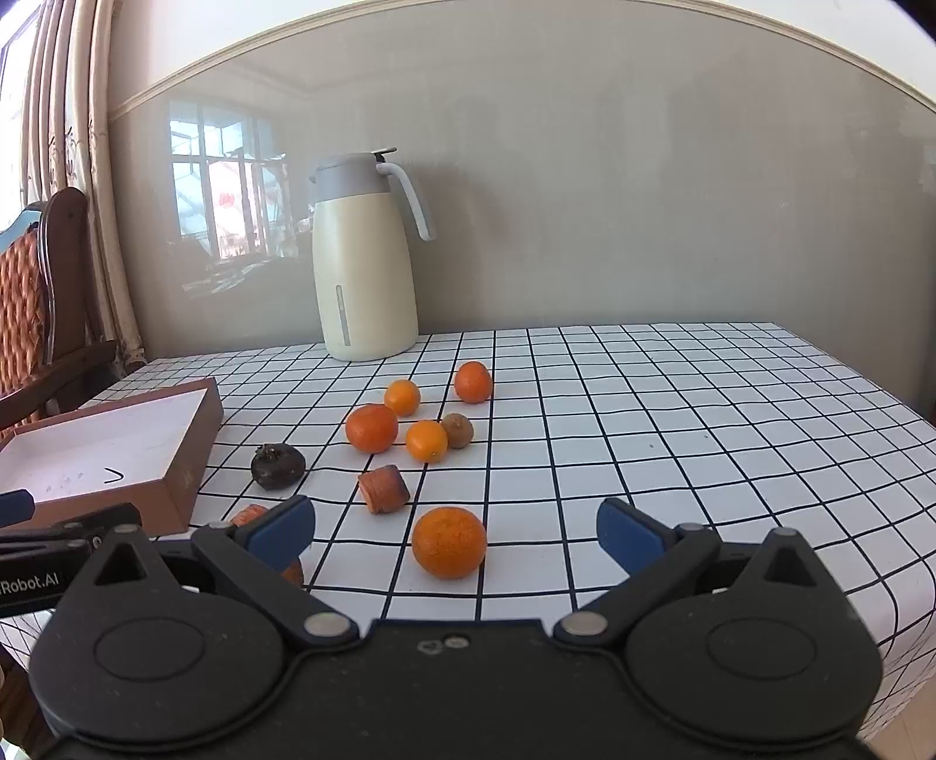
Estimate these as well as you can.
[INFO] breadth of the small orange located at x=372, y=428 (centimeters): 4.1
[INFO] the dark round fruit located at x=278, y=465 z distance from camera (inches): 11.7
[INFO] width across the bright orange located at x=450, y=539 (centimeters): 3.7
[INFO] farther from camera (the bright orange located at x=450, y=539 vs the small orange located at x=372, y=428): small orange
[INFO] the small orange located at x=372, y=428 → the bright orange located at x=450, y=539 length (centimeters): 14.6
